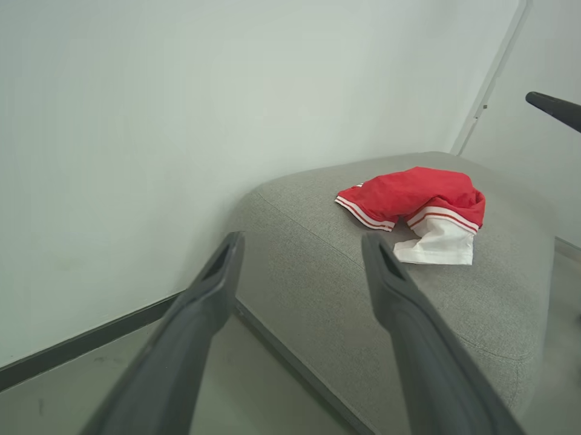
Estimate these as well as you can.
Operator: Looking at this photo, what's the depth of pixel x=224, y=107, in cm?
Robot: 51.7 cm from the camera.
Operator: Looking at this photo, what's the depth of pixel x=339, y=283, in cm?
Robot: 43.8 cm from the camera.
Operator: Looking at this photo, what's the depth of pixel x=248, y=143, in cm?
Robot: 59.5 cm from the camera.
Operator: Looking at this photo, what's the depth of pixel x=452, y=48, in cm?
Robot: 101.9 cm from the camera.
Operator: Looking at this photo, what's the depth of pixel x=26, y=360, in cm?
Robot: 47.8 cm from the camera.
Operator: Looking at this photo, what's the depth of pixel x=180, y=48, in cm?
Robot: 41.9 cm from the camera.
